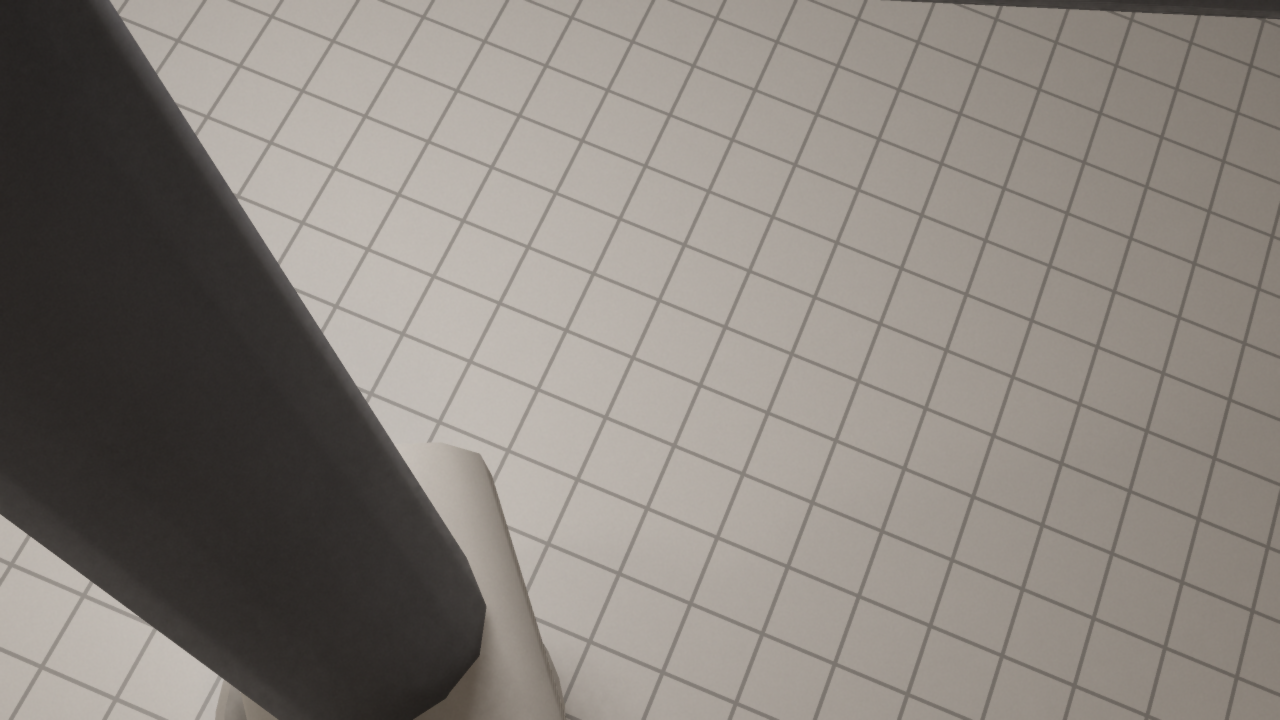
| range to point (472, 719) | 57.9 cm |
| measured distance point (522, 597) to point (244, 646) | 17.4 cm |
| point (522, 597) distance to camera | 62.7 cm |
| farther target (point (244, 646), point (523, 612)) | Point (523, 612) |
| point (1103, 94) depth estimate | 94.3 cm |
| distance camera to point (450, 29) | 91.3 cm |
| camera-to-point (280, 109) distance | 87.9 cm |
